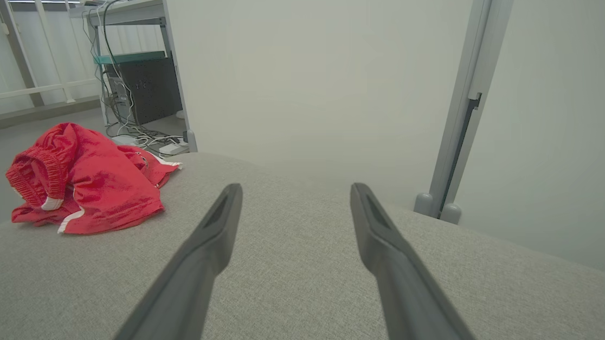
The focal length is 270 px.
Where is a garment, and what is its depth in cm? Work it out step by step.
Location: (87, 181)
Opposite edges: (13, 161), (153, 214)
Size in the image = sqrt((153 - 13)^2 + (214 - 161)^2) = 150 px
Actual size: about 21.9 cm
Depth = focal length * actual size / size in the image = 270 * 21.9 / 150 = 39.4 cm
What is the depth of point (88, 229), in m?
0.358
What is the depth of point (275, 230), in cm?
35.7
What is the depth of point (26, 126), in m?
2.231
